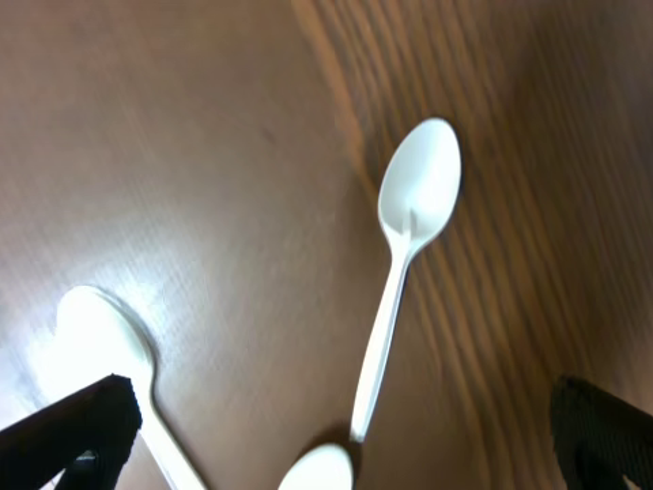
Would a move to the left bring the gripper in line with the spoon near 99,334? Yes.
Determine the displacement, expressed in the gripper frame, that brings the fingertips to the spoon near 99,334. 4.6 inches to the left / 2.4 inches down / 4.1 inches forward.
